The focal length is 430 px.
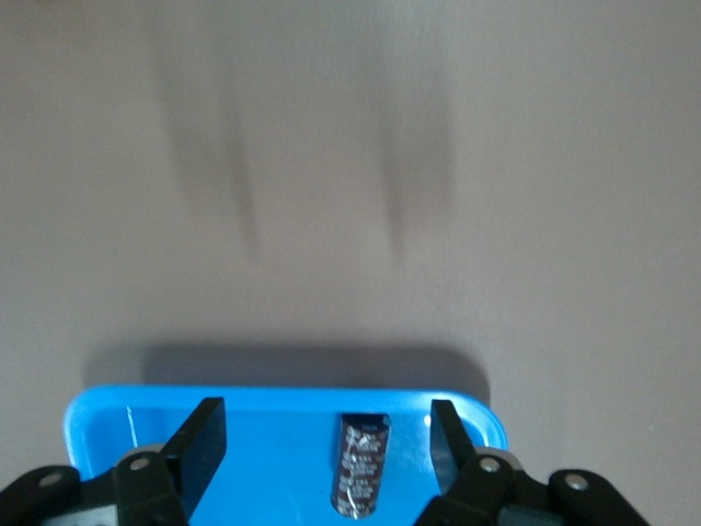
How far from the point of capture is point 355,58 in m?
0.217

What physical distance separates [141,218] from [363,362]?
15.8 cm

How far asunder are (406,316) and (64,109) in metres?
0.229

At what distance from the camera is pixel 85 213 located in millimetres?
252

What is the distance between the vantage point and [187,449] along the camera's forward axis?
121mm

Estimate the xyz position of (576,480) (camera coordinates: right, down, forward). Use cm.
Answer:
(5.3, 5.1, 10.0)

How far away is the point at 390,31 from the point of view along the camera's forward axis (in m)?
0.213

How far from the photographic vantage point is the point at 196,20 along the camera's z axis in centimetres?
22.0

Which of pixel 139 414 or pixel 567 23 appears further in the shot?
pixel 139 414

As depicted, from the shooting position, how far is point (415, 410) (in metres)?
0.225

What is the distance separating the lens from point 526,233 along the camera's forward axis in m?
0.232

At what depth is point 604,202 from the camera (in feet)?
0.733

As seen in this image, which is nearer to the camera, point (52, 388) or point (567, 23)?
point (567, 23)

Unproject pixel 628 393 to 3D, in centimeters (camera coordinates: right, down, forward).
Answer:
(16.2, 7.5, 24.9)

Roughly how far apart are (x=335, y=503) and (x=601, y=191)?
0.772ft

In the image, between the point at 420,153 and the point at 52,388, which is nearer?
the point at 420,153

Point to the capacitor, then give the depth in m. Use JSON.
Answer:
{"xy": [362, 461], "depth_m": 0.244}

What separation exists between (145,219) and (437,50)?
0.188 meters
